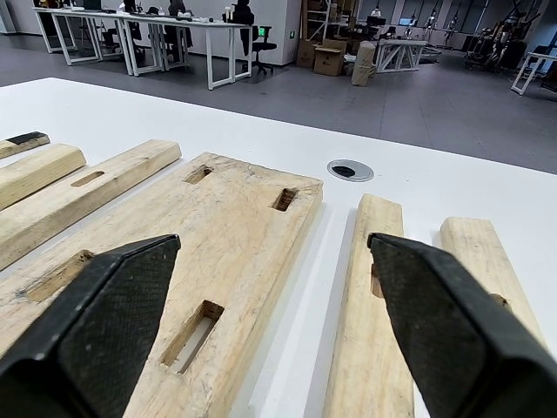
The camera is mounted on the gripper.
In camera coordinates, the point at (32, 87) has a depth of 53.1 centimeters.
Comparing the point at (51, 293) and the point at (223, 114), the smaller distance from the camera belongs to the point at (51, 293).
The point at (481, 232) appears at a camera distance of 22.2 centimeters.
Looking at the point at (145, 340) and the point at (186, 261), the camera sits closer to the point at (145, 340).
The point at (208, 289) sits 15.2 centimeters from the camera.
